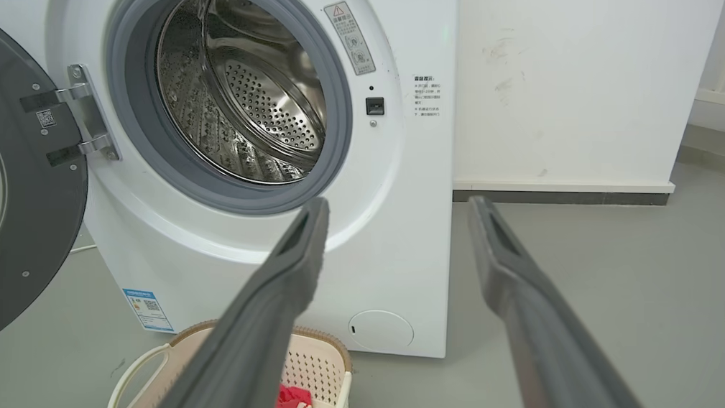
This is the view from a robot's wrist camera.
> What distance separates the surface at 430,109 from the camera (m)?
~0.400 meters
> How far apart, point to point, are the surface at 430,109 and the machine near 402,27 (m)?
~0.093 meters
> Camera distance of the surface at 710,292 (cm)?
~70.2 centimeters
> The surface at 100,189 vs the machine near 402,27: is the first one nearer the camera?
no
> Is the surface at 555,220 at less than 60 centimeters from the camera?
no
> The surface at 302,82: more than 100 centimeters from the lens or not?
no
